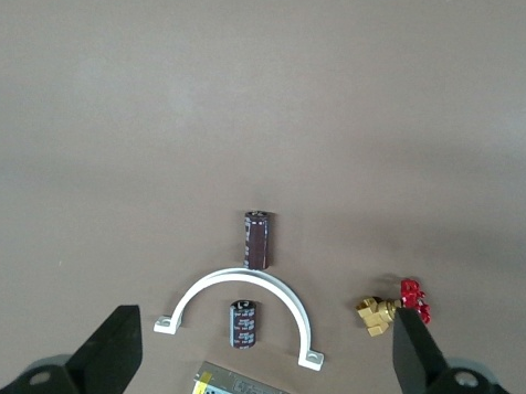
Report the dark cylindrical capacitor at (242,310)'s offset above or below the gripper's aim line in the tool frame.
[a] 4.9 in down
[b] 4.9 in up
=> a
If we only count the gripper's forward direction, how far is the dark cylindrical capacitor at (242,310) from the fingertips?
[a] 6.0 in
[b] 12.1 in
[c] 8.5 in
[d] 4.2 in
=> b
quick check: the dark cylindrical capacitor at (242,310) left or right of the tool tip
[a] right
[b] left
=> b
